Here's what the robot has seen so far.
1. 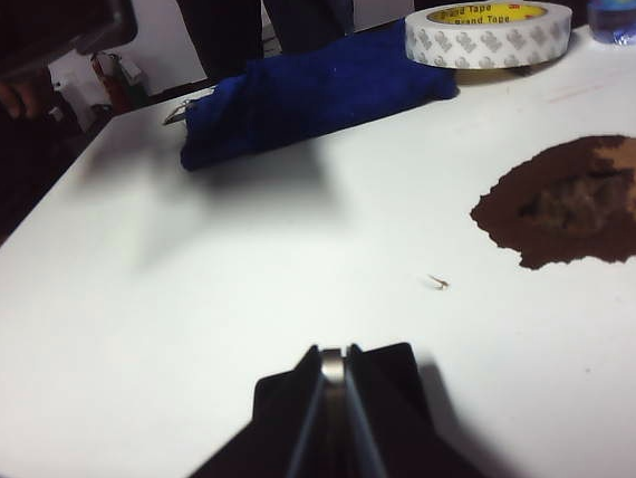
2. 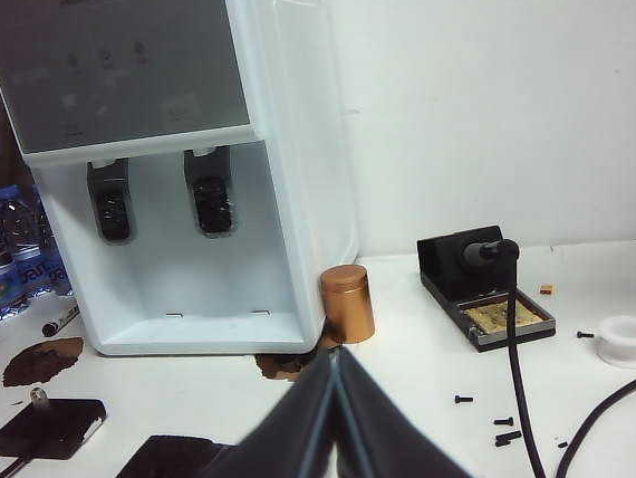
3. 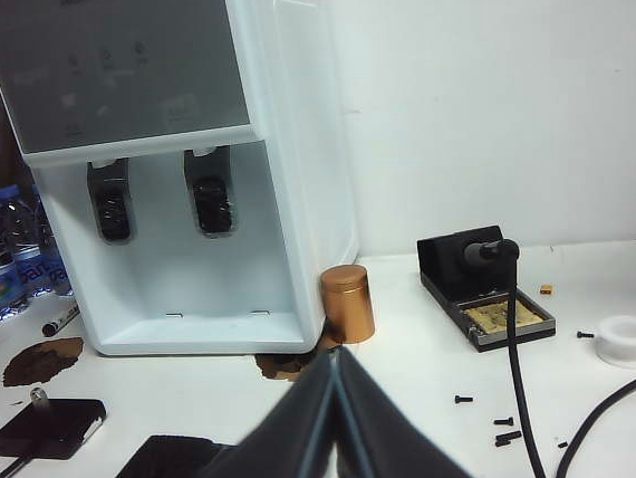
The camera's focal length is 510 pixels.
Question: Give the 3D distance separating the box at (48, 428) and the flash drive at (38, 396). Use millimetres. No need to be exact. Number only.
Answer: 47

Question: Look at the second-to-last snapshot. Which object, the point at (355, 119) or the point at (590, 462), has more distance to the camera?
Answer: point at (355, 119)

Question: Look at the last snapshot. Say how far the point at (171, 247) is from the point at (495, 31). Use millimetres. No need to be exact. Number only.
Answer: 422

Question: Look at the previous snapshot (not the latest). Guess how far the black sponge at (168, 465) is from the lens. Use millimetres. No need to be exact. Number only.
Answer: 353

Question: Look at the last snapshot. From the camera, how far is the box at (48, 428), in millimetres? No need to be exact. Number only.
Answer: 414

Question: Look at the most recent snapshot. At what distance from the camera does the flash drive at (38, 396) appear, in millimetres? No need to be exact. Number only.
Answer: 450

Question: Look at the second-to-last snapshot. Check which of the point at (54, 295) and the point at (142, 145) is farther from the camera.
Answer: point at (54, 295)

